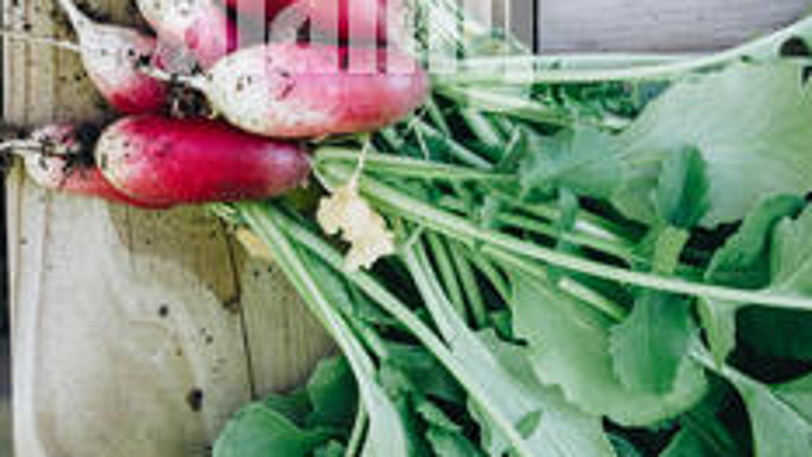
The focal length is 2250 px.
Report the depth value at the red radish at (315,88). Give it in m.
I'd say 0.569 m.
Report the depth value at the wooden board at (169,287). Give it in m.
I'd say 0.624 m.
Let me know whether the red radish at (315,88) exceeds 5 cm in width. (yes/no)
no
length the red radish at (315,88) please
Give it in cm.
Estimated 5.6 cm.
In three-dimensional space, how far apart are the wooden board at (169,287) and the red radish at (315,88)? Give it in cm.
Close to 8.9 cm.
